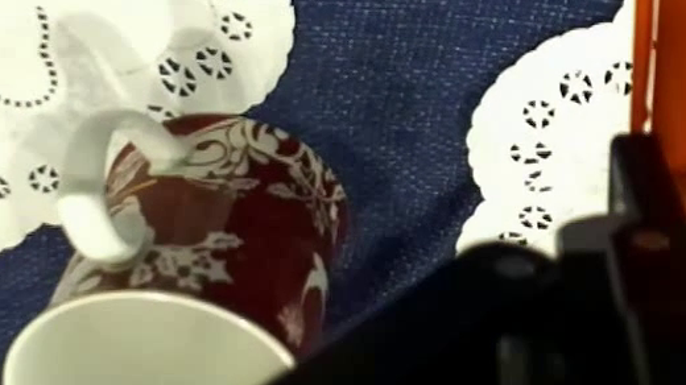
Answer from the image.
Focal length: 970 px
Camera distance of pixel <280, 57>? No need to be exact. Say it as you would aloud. Thirty-three centimetres
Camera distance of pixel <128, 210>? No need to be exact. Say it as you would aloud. Thirty-one centimetres
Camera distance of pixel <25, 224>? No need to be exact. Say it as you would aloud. Thirty-nine centimetres
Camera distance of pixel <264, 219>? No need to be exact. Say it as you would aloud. Thirty-two centimetres
